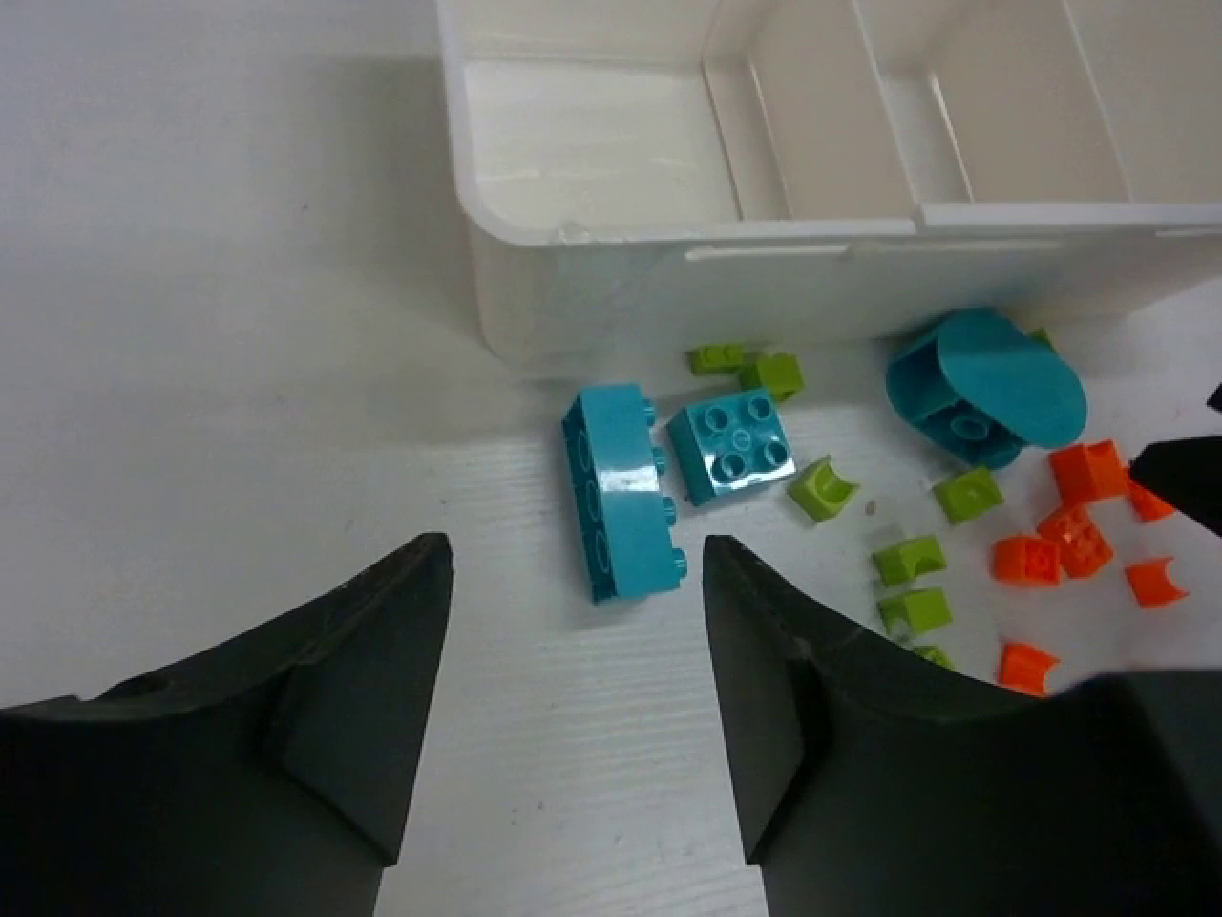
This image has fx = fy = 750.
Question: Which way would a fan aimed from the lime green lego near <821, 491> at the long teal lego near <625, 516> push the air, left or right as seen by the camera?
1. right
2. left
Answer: 2. left

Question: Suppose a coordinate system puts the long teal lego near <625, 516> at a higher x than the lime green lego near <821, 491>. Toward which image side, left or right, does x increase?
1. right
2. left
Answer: 2. left

